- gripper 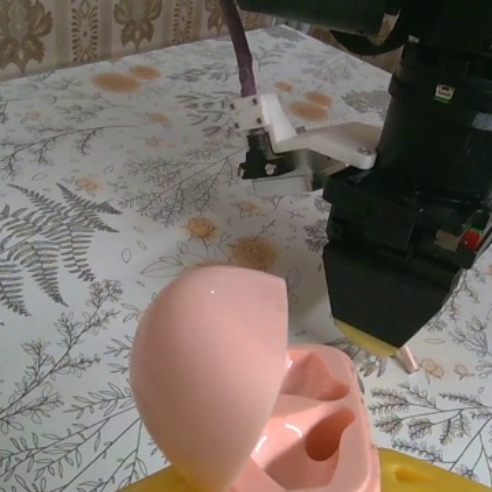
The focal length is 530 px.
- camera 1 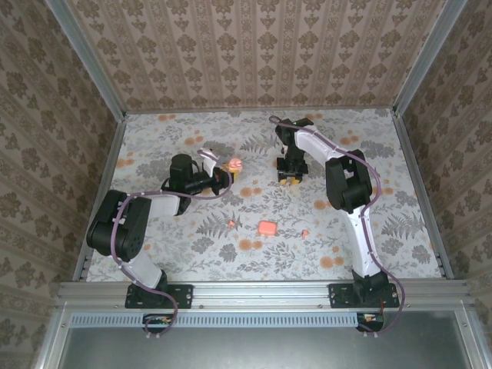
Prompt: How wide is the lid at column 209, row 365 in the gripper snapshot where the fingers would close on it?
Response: 20 millimeters

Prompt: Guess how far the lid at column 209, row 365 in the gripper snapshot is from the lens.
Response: 61 millimeters

